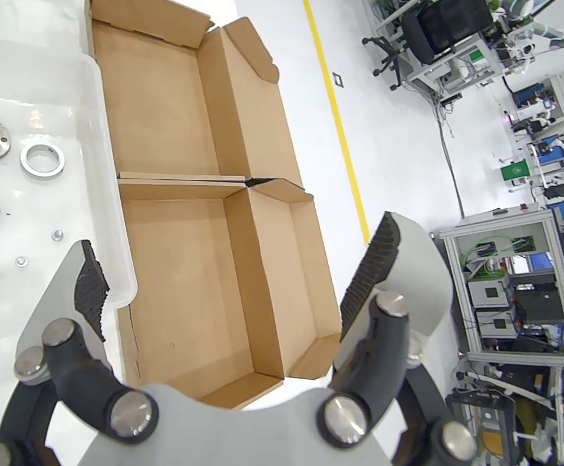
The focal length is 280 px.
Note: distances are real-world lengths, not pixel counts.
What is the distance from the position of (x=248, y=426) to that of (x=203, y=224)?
17.11 inches

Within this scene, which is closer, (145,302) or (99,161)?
(99,161)

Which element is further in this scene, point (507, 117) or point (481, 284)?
point (507, 117)

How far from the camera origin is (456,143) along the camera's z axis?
414.2cm

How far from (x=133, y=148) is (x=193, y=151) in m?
0.106

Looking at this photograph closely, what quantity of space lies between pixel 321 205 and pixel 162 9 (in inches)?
61.50

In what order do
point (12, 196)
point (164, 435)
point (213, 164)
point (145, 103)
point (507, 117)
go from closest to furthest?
1. point (164, 435)
2. point (12, 196)
3. point (145, 103)
4. point (213, 164)
5. point (507, 117)

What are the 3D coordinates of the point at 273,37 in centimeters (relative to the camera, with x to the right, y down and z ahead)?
(-6.8, -140.3, 195.9)

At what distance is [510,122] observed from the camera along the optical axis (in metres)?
5.803

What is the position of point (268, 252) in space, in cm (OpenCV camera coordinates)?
(-3.0, 3.4, 48.0)

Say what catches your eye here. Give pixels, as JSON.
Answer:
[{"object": "ring", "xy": [42, 160]}]

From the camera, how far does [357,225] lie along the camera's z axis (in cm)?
215.2

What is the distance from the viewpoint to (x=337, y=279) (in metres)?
1.865

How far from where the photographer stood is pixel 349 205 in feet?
7.015

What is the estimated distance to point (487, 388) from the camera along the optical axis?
2.706 meters

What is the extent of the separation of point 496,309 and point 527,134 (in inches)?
185.78

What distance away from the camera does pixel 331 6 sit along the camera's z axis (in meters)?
2.687

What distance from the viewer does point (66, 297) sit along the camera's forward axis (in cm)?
8.0
